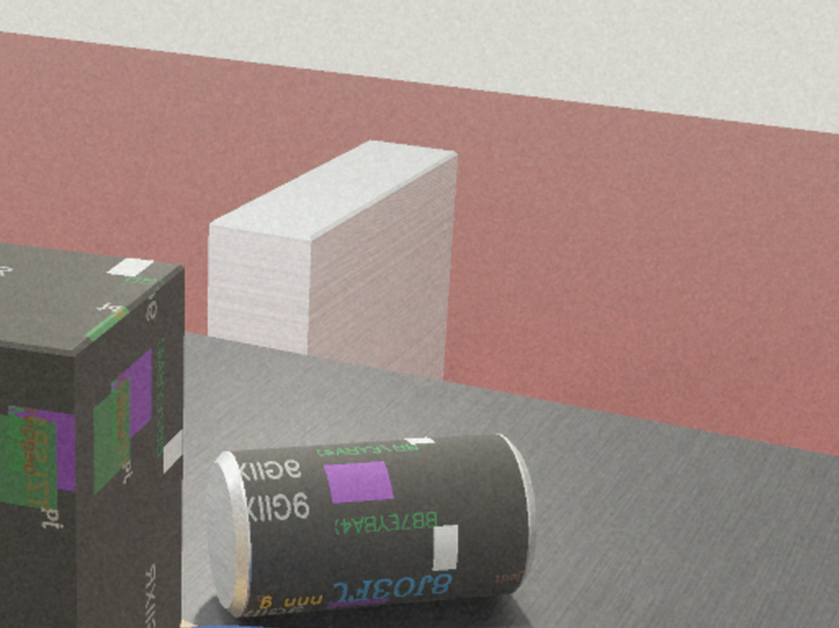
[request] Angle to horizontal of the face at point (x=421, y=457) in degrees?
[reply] approximately 14°
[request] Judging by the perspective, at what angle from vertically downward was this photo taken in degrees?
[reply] approximately 71°
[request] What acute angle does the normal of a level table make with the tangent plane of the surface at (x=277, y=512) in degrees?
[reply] approximately 39°
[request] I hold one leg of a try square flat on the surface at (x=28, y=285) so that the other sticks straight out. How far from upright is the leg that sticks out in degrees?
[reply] approximately 0°
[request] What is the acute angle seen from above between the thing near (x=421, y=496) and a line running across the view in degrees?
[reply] approximately 18°
